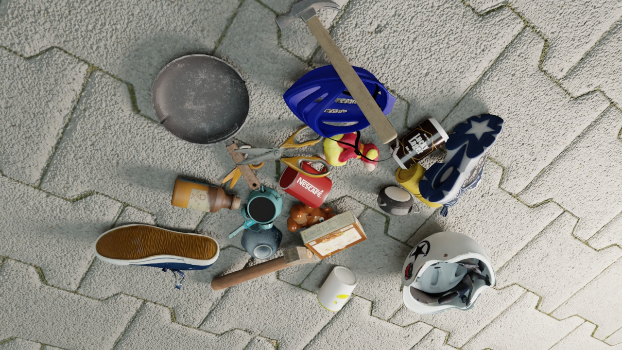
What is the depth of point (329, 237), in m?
1.15
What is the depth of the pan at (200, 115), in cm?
98.5
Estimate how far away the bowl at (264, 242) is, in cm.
117.7
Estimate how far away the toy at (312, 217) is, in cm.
114.9
